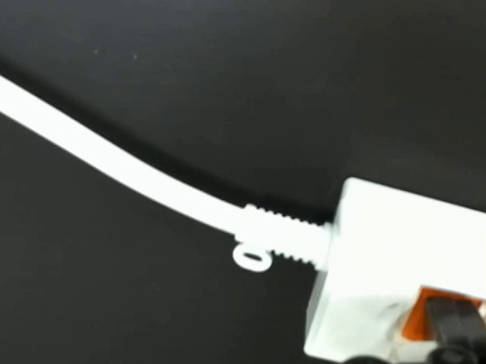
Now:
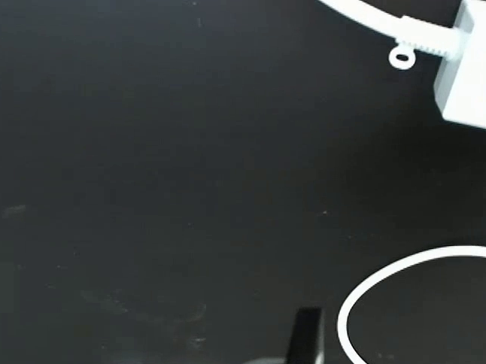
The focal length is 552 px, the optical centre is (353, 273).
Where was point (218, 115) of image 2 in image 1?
[7, 304]
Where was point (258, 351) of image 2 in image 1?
out of view
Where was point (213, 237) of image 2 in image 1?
out of view
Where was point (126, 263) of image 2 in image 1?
out of view
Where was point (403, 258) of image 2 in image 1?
out of view
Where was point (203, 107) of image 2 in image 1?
out of view
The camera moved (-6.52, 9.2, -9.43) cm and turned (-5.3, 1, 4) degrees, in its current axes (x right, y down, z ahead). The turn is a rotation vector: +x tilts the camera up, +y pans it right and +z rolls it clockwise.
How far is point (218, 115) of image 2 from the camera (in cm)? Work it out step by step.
Same point in image 1: (7, 304)
Lens distortion: small
Corrected for the turn = (7, 304) rotated by (5.3, -1, -4) degrees = (-4, 278)
Shift in x = -4 - 218 = -222 px
Pixels from centre = -4 - 353 = -357 px
Depth = (focal length * move right - pixels from centre * move ahead) / shift = (552 * (-6.52) - (-357) * (-9.43)) / (-222) = (-3599.04 - 3366.51) / (-222) = -6965.55 / (-222) = 31.4 cm
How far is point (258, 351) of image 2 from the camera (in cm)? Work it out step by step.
Same point in image 1: out of view, so can't triangulate
Depth ~ 45.1 cm
